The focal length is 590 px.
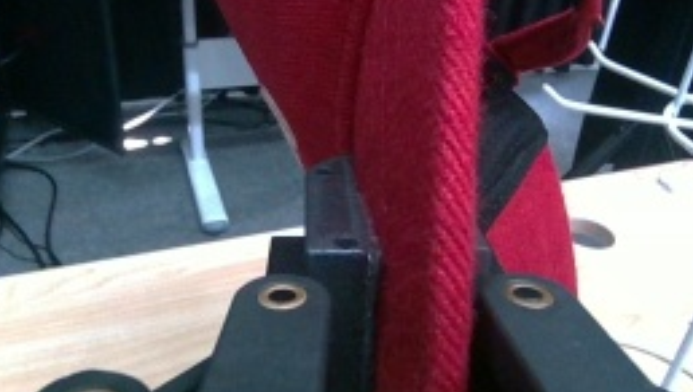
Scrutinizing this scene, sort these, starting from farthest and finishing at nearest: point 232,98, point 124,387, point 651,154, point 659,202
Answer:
point 232,98 > point 651,154 > point 659,202 > point 124,387

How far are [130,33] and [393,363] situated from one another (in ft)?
6.43

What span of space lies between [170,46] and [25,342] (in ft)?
5.47

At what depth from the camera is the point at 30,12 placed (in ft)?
4.83

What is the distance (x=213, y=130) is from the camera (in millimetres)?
1904

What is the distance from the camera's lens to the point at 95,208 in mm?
1488

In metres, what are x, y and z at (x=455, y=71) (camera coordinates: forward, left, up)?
(0.077, -0.014, 0.016)

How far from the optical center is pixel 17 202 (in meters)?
1.47

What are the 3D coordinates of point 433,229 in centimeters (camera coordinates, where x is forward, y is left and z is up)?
(7.7, -1.1, -0.4)

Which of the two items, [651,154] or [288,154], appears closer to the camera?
[651,154]

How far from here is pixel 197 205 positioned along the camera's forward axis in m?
1.49

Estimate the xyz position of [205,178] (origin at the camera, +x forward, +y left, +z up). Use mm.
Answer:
(1572, 385, 48)

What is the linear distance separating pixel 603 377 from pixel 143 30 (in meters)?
1.98

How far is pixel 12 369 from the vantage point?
36.6 cm

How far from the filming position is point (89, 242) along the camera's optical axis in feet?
4.48

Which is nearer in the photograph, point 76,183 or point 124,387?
point 124,387

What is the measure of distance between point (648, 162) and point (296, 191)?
896 mm

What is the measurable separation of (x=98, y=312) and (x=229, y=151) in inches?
55.32

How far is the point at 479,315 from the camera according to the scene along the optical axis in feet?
0.26

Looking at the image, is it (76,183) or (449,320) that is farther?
(76,183)

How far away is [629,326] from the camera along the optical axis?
0.46 meters

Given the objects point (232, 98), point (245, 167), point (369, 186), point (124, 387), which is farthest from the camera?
point (232, 98)

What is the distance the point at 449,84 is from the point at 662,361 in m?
0.43
